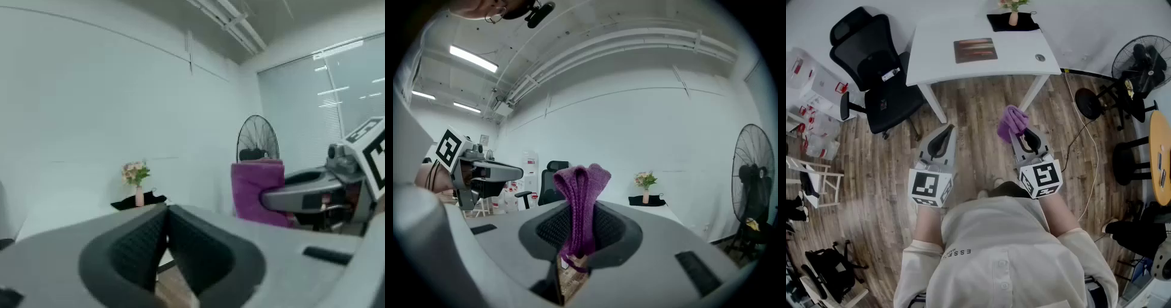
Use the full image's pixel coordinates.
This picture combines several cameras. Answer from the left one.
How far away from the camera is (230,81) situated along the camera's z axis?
231.7 cm

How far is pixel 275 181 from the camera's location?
196 mm

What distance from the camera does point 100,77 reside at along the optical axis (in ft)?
3.05

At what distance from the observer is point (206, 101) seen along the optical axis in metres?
1.83

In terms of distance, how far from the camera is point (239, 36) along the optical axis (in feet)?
6.28

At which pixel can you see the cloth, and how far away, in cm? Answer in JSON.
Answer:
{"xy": [255, 189], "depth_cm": 20.2}

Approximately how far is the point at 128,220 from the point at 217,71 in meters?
2.37

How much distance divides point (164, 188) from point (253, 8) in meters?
3.44

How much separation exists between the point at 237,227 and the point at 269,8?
12.059 feet

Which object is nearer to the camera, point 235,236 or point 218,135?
point 235,236

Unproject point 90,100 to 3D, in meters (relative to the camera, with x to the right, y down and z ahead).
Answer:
(-0.713, -0.361, 0.890)

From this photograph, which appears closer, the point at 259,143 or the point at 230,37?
the point at 259,143

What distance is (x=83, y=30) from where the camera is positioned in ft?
2.57

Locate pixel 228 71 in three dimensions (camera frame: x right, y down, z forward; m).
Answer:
(0.626, -1.341, 2.321)

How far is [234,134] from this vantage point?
2267 millimetres

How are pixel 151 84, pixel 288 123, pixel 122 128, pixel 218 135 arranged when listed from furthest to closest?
pixel 288 123, pixel 218 135, pixel 151 84, pixel 122 128

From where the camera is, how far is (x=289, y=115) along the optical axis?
2.25 meters

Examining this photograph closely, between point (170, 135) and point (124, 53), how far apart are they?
85.2cm
